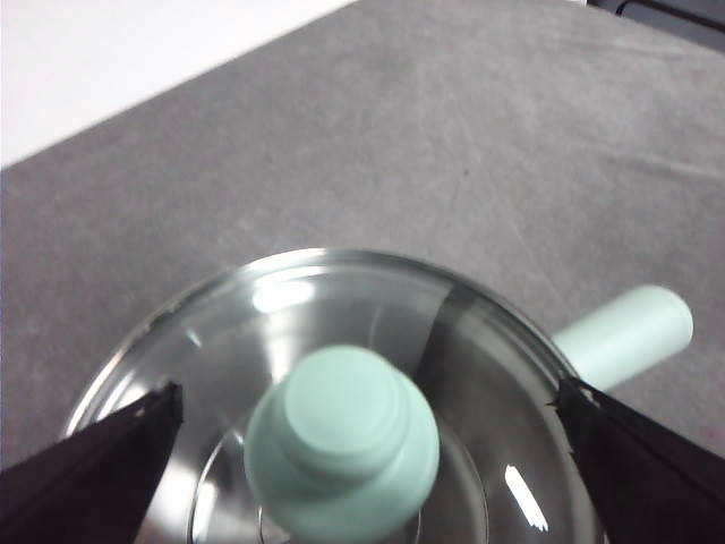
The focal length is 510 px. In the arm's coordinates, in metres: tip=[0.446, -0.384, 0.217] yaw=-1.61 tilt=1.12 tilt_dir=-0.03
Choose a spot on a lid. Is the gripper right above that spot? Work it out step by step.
Lid: pixel (235, 333)
Where the gripper would land: (375, 395)
Gap right in the image ~ -0.050 m
Gap up in the image ~ 0.047 m
Image right, in the arm's axes = (cos(yaw), sin(yaw)) = (cos(-1.61), sin(-1.61)) = (-0.039, -0.999)
Image up, in the arm's axes = (-sin(yaw), cos(yaw)) = (0.999, -0.039)
Move = gap right * image right + gap up * image up = -0.050 * (-0.039, -0.999) + 0.047 * (0.999, -0.039) = (0.049, 0.048) m
Goal = tip + move = (0.446, -0.384) + (0.049, 0.048) = (0.495, -0.336) m
Distance to move = sqrt(0.049**2 + 0.048**2) = 0.069 m
Lined up (within 0.02 m)? 0.069 >= 0.02, so no
